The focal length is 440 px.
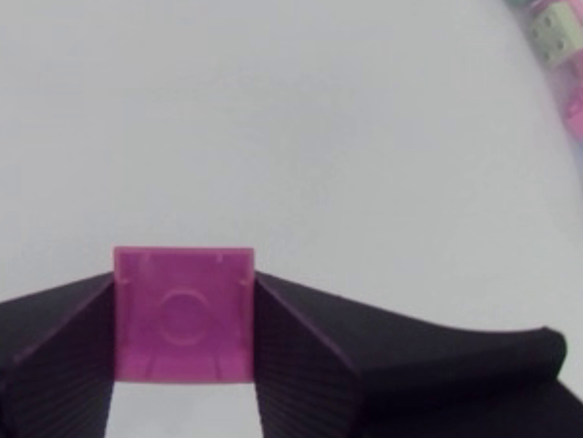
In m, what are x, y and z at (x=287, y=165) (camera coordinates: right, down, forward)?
(-0.002, -0.024, 0.196)

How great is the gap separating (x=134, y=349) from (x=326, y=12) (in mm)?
191

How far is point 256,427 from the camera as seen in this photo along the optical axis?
0.581ft

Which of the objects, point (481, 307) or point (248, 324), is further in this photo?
point (481, 307)

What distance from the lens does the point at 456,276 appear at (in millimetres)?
208

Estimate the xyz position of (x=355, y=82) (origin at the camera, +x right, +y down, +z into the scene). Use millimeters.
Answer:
(33, -66, 210)

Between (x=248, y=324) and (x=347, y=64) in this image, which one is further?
(x=347, y=64)

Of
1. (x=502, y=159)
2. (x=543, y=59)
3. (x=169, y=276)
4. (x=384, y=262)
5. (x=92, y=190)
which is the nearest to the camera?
(x=169, y=276)

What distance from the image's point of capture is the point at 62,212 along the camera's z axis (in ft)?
0.56

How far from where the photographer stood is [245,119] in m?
0.19

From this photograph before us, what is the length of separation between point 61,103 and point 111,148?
0.03 m

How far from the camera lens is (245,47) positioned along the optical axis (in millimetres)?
200

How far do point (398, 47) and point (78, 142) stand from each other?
0.554 ft

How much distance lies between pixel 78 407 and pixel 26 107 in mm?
161

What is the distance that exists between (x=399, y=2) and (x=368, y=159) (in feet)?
0.32

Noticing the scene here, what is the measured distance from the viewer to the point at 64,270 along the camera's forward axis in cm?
16.7

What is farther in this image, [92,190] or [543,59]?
[543,59]

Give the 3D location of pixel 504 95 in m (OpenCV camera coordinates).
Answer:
(0.129, -0.066, 0.232)

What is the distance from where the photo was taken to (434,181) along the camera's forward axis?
8.34 inches

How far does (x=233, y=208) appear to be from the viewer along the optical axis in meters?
0.19

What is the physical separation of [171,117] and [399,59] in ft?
0.40

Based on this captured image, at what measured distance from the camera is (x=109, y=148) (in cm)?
17.9

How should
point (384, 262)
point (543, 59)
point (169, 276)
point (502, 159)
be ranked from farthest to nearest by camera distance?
point (543, 59)
point (502, 159)
point (384, 262)
point (169, 276)
